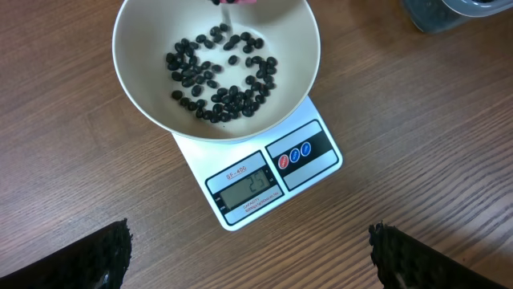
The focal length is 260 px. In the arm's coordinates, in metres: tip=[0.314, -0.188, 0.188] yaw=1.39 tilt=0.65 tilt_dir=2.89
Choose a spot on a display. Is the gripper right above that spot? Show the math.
Display: pixel (253, 184)
Spot straight below the gripper: (246, 209)
Offset right in the image ~ 0.007 m
Offset up in the image ~ 0.027 m
Image right, in the arm's axes = (cos(yaw), sin(yaw)) = (cos(1.39), sin(1.39)) = (0.180, 0.984)
Image up, in the arm's axes = (-sin(yaw), cos(yaw)) = (-0.984, 0.180)
Move = offset right * image right + offset up * image up = 0.007 * (0.180, 0.984) + 0.027 * (-0.984, 0.180) = (-0.025, 0.012) m
New position = tip + move = (0.314, -0.188) + (-0.025, 0.012) = (0.289, -0.176) m
Length of the move = sqrt((-0.025)**2 + 0.012**2) = 0.028 m
Lined up (within 0.02 m)? 0.028 >= 0.02, so no
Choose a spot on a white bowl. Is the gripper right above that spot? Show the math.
White bowl: pixel (155, 22)
Spot straight below the gripper: (246, 209)
Offset right in the image ~ -0.091 m
Offset up in the image ~ 0.175 m
Image right, in the arm's axes = (cos(yaw), sin(yaw)) = (cos(1.39), sin(1.39)) = (0.180, 0.984)
Image up, in the arm's axes = (-sin(yaw), cos(yaw)) = (-0.984, 0.180)
Move = offset right * image right + offset up * image up = -0.091 * (0.180, 0.984) + 0.175 * (-0.984, 0.180) = (-0.189, -0.058) m
New position = tip + move = (0.314, -0.188) + (-0.189, -0.058) = (0.125, -0.246) m
Length of the move = sqrt((-0.189)**2 + (-0.058)**2) = 0.198 m
Lined up (within 0.02 m)? 0.198 >= 0.02, so no
